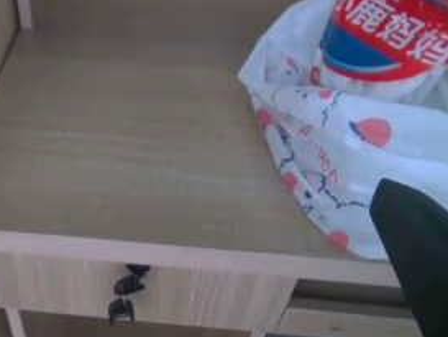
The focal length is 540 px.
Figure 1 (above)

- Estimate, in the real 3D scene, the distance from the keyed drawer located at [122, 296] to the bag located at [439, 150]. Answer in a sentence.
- The vector from the keyed drawer located at [122, 296] to the bag located at [439, 150] has a length of 29 centimeters.
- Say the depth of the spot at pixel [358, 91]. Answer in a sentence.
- From where the picture was taken, the spot at pixel [358, 91] is about 56 centimeters away.
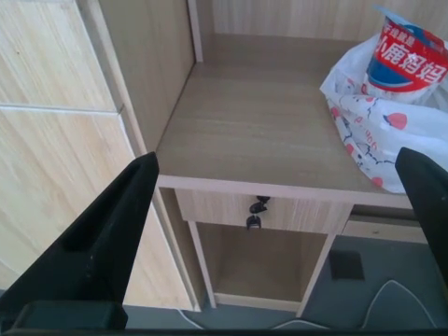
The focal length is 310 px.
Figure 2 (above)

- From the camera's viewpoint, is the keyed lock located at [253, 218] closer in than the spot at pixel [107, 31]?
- No.
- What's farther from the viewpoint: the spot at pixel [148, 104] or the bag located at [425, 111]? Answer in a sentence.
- Between the spot at pixel [148, 104] and the bag located at [425, 111], the greater distance from the camera belongs to the spot at pixel [148, 104].
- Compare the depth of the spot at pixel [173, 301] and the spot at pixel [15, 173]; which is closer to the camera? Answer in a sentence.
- Between the spot at pixel [173, 301] and the spot at pixel [15, 173], the one more in the foreground is the spot at pixel [15, 173].
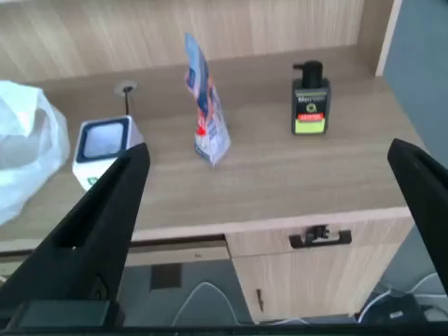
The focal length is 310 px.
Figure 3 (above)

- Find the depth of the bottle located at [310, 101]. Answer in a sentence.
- Measured from the camera, the bottle located at [310, 101] is 51 centimeters away.
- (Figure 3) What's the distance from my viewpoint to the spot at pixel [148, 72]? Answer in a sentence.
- In camera coordinates, the spot at pixel [148, 72] has a depth of 74 centimeters.
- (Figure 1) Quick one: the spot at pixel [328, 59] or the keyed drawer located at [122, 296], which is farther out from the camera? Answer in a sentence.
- Between the spot at pixel [328, 59] and the keyed drawer located at [122, 296], the one that lies farther from the camera is the spot at pixel [328, 59].
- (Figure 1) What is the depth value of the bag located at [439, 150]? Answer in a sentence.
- The bag located at [439, 150] has a depth from the camera of 44 centimeters.
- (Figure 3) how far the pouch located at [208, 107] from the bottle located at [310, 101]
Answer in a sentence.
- The pouch located at [208, 107] and the bottle located at [310, 101] sit about 18 centimeters from each other.
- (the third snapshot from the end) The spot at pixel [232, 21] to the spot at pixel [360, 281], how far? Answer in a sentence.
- The spot at pixel [232, 21] and the spot at pixel [360, 281] are 37 centimeters apart.
